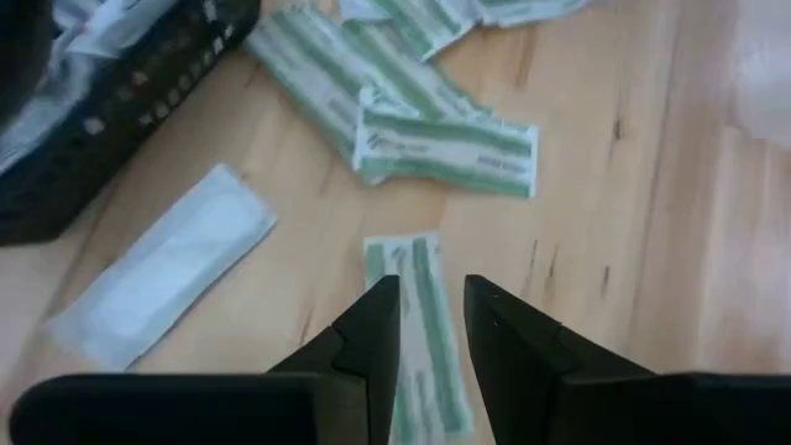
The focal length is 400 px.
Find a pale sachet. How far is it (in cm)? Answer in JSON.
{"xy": [218, 221], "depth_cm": 16.1}
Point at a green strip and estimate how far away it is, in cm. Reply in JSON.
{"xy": [410, 125], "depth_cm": 16.7}
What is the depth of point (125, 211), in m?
0.157
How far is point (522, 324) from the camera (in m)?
0.075
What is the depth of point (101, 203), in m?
0.157
